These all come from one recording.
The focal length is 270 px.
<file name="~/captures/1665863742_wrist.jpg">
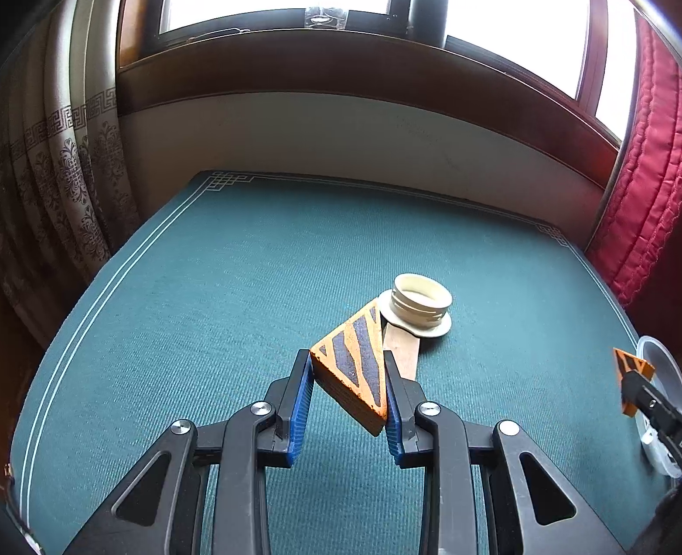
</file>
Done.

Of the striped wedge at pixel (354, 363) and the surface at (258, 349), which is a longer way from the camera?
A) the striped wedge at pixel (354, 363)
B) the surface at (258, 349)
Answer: B
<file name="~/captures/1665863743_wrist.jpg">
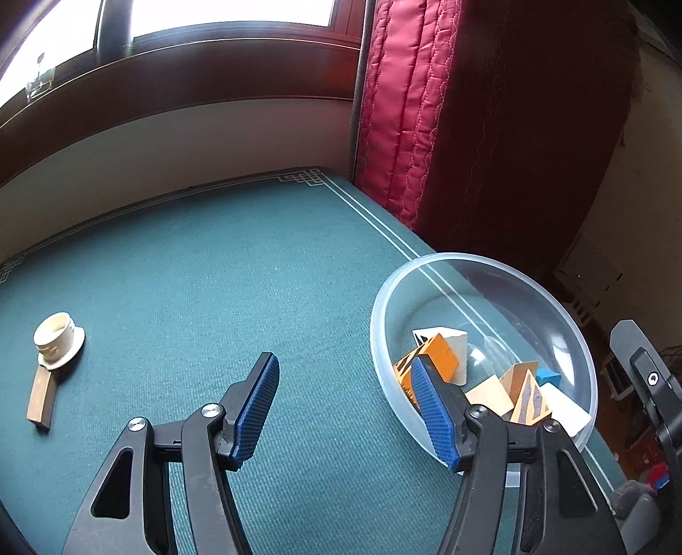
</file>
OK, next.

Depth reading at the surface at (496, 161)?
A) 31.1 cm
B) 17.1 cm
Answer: A
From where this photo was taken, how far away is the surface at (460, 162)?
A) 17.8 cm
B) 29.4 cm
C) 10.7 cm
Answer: B
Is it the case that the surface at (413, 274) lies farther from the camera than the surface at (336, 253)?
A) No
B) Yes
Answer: A
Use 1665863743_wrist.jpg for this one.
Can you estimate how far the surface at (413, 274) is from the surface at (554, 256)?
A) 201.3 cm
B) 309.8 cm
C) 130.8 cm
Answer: C
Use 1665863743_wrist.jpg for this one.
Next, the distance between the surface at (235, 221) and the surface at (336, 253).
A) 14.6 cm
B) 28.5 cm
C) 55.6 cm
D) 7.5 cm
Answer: A
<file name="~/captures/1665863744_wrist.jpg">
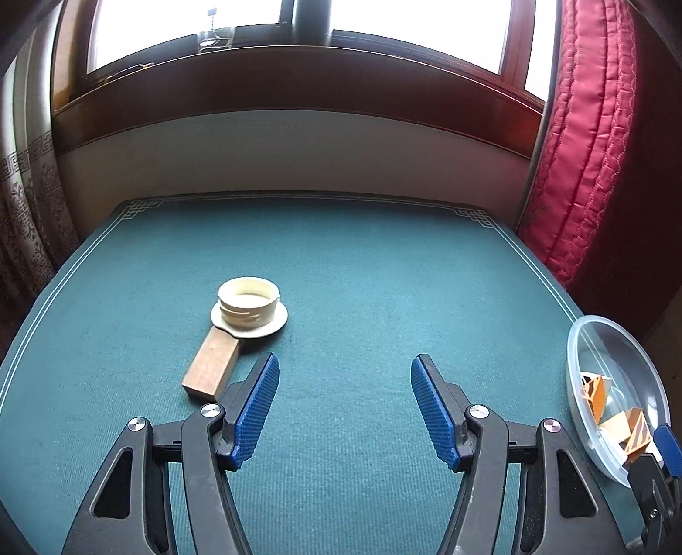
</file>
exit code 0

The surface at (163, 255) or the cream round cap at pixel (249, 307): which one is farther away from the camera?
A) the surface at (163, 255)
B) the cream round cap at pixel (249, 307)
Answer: A
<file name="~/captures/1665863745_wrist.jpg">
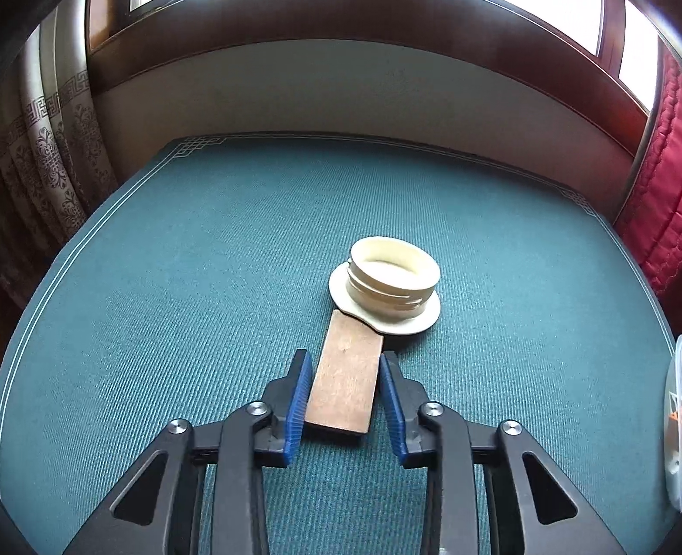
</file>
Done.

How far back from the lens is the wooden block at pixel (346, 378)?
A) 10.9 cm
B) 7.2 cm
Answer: A
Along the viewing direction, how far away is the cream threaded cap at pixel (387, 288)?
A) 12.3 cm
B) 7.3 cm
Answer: A
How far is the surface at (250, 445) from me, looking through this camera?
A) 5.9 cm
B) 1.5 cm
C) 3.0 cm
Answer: A
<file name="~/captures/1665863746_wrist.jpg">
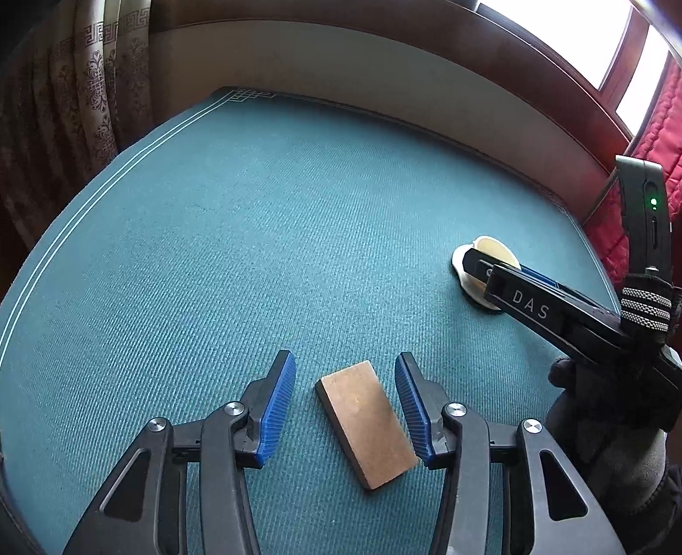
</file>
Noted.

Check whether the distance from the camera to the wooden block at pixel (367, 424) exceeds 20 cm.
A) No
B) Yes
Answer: A
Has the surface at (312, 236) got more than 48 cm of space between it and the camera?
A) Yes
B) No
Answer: B
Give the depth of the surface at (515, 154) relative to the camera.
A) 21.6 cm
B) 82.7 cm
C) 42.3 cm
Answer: C
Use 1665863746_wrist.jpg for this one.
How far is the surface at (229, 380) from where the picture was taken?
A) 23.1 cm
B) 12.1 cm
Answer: B
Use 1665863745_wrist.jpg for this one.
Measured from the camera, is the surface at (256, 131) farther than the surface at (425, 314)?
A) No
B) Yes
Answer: B
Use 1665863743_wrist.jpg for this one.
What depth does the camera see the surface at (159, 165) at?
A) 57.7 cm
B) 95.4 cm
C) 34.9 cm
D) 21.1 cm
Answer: C
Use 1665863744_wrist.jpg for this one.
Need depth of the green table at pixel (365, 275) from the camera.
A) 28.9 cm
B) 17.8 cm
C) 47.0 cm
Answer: A
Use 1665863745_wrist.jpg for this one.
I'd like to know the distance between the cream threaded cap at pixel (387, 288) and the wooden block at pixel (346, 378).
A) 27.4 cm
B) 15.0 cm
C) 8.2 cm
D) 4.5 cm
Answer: D
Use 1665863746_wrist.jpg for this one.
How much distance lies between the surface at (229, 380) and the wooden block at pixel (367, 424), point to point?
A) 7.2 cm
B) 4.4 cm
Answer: A
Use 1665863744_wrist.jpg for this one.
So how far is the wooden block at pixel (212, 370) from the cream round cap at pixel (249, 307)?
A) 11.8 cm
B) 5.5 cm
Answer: B
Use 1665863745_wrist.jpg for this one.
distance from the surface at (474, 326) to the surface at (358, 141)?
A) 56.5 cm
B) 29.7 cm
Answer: B
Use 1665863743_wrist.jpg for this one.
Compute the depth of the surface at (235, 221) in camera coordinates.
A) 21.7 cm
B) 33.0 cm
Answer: B
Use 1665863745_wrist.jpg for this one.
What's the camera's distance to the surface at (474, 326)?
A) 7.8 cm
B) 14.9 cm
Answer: B
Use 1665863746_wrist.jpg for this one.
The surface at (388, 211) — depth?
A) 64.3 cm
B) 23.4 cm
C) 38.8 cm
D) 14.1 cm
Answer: B
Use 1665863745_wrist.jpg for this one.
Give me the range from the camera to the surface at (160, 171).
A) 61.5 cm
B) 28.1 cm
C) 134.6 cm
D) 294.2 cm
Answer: B
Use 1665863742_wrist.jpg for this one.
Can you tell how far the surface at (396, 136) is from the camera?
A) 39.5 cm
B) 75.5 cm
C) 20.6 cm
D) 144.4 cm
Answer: A
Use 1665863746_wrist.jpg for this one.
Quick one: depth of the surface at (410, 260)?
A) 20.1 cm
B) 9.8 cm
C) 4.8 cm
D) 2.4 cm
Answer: A
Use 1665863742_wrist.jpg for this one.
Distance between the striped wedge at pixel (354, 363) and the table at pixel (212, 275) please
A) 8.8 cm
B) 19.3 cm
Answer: B
